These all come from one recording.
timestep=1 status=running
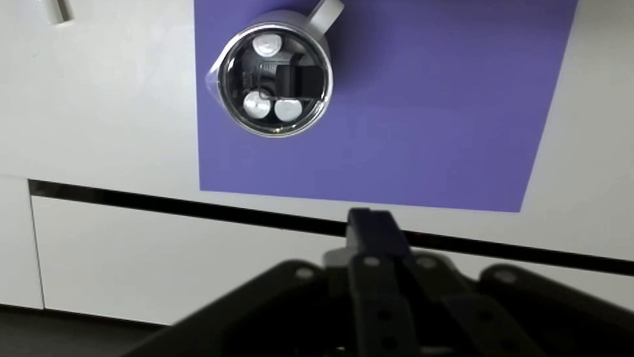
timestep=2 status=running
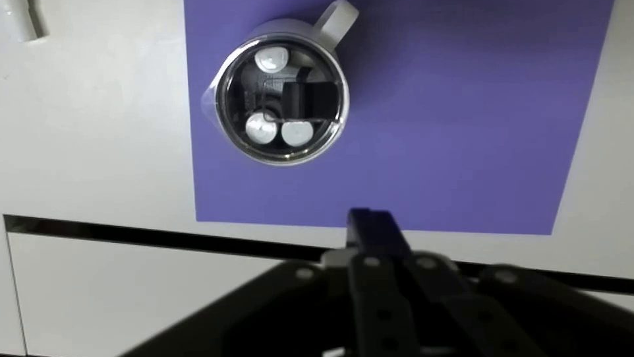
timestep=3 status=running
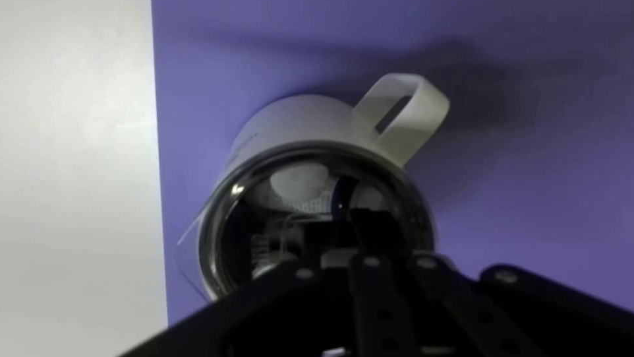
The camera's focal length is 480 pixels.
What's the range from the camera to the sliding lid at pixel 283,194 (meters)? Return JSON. {"estimate_m": 0.175}
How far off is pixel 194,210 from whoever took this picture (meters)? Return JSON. {"estimate_m": 0.270}
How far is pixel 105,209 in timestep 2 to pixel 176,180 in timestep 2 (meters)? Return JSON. {"estimate_m": 0.077}
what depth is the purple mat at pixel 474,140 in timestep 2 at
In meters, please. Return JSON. {"estimate_m": 0.423}
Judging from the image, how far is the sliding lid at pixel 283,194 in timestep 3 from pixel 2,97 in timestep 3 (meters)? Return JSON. {"estimate_m": 0.175}
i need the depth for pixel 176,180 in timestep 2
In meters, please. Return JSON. {"estimate_m": 0.432}
